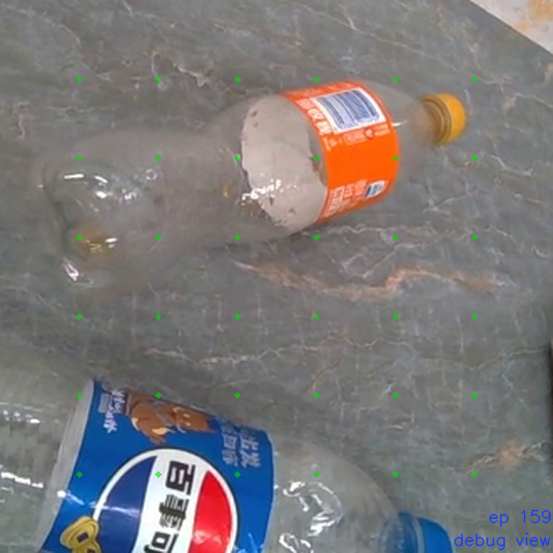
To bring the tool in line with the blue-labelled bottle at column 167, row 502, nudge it left.
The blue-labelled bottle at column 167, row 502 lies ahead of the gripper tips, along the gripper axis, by 3.7 inches.
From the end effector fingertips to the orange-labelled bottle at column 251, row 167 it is 8.4 inches.
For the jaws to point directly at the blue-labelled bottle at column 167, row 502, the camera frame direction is down.
